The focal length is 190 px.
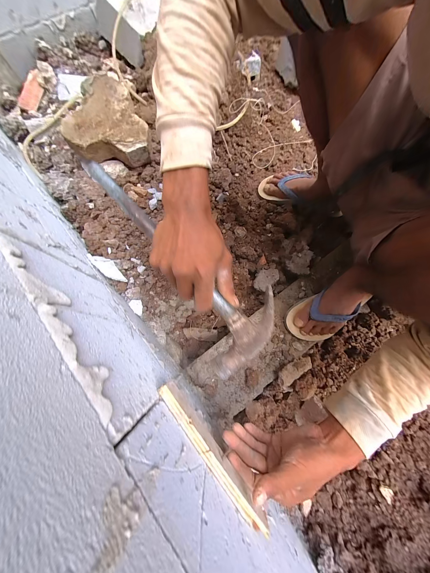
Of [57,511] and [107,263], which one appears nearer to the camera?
[57,511]

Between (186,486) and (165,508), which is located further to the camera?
(186,486)

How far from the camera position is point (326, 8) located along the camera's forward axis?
0.17 m

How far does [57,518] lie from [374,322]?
2.063 feet

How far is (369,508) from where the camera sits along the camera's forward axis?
0.35 metres

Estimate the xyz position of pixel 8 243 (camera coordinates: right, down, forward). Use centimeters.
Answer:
(-19.5, -4.1, 17.8)

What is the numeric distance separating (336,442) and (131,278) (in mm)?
451

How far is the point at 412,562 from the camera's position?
288mm

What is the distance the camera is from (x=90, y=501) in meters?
0.09

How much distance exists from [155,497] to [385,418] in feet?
1.01

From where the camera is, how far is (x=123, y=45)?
0.61 m

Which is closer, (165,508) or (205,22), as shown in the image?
(165,508)

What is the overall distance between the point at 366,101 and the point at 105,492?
1.677 ft

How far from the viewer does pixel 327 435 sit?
0.879 ft

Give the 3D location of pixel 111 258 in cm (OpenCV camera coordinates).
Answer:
(-22.7, -6.1, 41.3)

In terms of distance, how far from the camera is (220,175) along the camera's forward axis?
553 mm

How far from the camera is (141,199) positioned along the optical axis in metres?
0.48

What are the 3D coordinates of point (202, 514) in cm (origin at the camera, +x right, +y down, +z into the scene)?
(-1.1, 19.1, 15.9)

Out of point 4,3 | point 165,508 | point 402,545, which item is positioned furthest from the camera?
point 4,3

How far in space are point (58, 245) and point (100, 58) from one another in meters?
0.85

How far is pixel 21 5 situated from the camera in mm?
566

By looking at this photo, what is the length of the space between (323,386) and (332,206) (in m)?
0.49

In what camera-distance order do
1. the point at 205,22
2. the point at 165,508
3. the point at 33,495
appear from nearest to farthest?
1. the point at 33,495
2. the point at 165,508
3. the point at 205,22
